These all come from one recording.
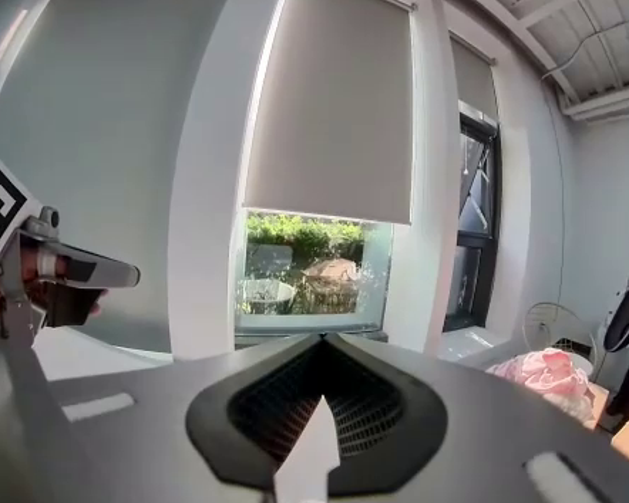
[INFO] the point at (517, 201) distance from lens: 1075 millimetres
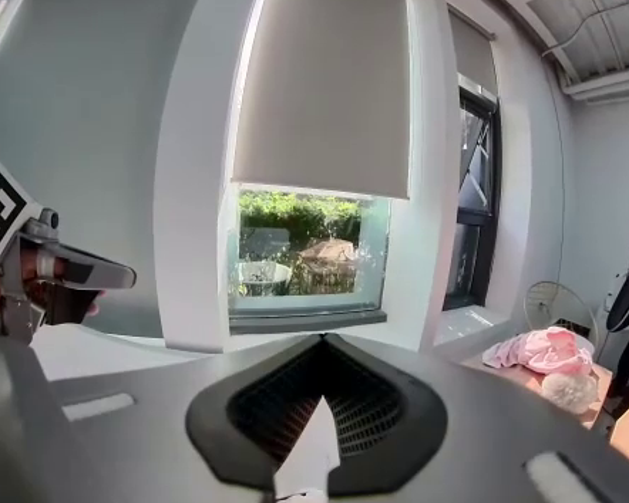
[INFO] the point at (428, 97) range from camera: 743 millimetres
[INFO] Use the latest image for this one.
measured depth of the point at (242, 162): 736 millimetres
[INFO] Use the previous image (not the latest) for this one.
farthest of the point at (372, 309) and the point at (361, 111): the point at (372, 309)
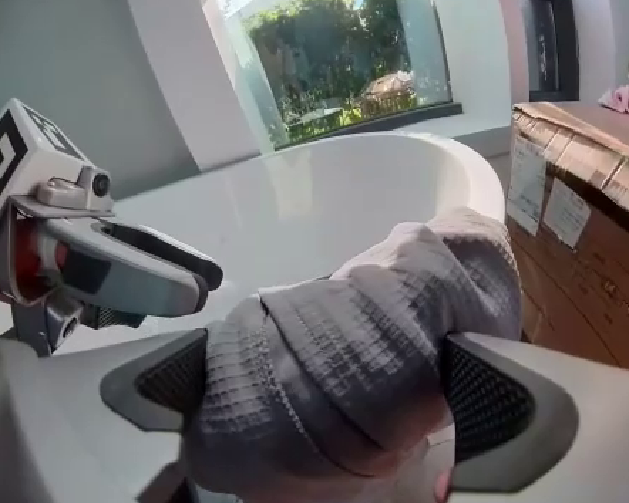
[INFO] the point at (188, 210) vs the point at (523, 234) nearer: the point at (523, 234)
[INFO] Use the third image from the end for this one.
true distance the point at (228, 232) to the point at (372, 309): 938 millimetres
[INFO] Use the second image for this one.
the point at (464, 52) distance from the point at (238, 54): 1449 millimetres
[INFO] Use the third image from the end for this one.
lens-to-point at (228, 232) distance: 660 millimetres
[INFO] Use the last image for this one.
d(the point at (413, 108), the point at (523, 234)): 730 millimetres
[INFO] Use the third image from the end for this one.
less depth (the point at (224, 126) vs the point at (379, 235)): the point at (224, 126)
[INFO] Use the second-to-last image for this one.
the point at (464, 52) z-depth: 857 millimetres
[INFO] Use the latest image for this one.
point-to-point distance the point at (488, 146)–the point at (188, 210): 972 millimetres
